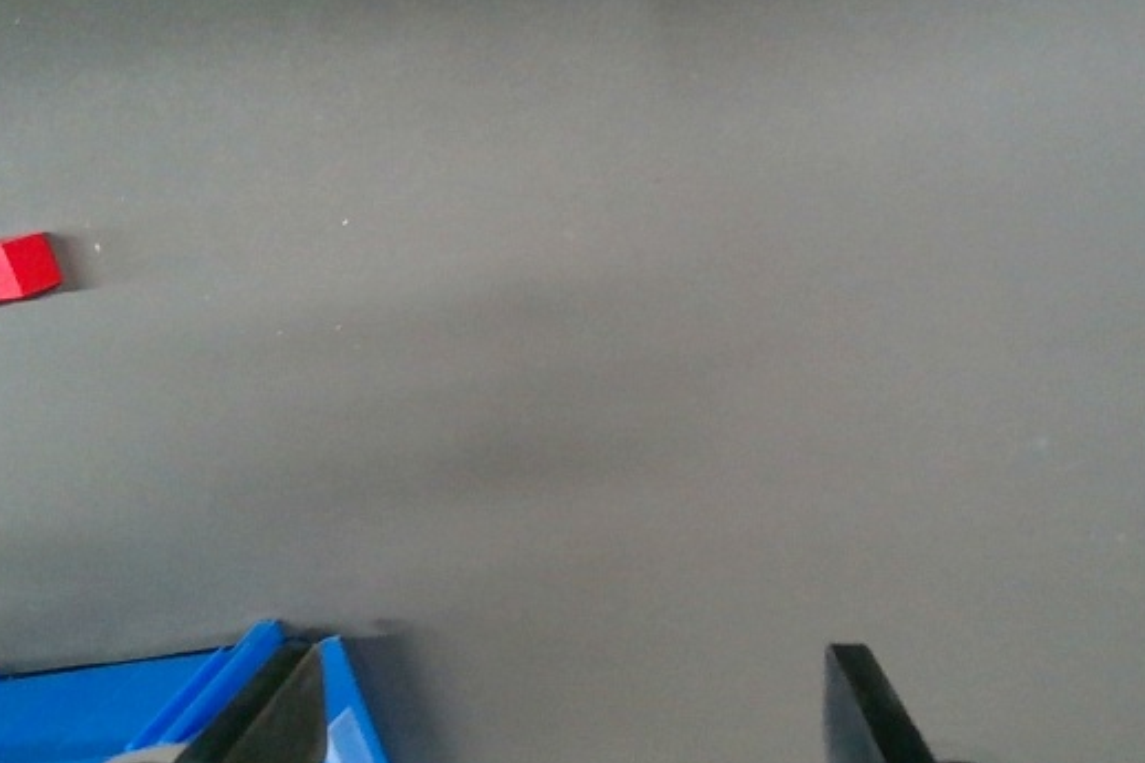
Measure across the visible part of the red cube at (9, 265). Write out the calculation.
True size ≈ 3.7 cm
Edges: (2, 239), (17, 296)
Size in the image = √((17 − 2)² + (296 − 239)²) = 59 px
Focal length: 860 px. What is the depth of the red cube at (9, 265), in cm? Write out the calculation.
Depth = focal length × true size / size in the image = 860 × 3.7 / 59 = 53.9 cm
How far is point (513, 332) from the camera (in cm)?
54.4
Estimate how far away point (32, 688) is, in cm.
66.9
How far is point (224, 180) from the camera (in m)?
0.54
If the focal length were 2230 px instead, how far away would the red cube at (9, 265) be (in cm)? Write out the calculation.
Depth = focal length × true size / size in the image = 2230 × 3.7 / 59 = 139.8 cm
